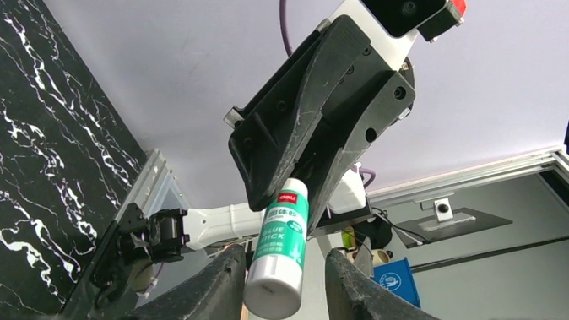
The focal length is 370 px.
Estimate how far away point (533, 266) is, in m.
2.878
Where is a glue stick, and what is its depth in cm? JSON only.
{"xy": [273, 282], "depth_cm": 11.8}
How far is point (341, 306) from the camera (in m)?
0.093
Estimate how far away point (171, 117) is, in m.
0.820
